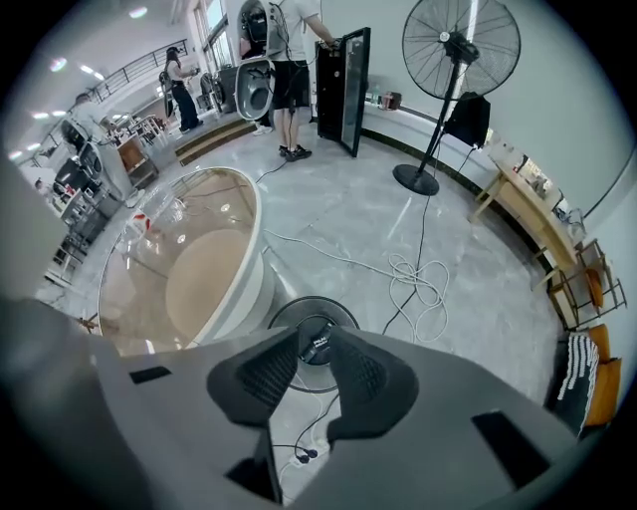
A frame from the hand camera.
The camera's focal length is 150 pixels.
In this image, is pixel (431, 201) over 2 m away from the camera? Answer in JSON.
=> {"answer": false}
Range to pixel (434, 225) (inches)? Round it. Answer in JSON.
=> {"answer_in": 31}
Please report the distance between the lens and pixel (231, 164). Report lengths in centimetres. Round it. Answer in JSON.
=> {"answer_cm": 127}
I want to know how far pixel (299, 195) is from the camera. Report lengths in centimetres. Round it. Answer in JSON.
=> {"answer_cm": 95}
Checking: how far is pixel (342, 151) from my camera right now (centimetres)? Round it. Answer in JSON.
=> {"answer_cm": 127}
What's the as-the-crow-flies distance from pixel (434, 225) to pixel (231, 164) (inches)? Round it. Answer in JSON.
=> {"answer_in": 72}
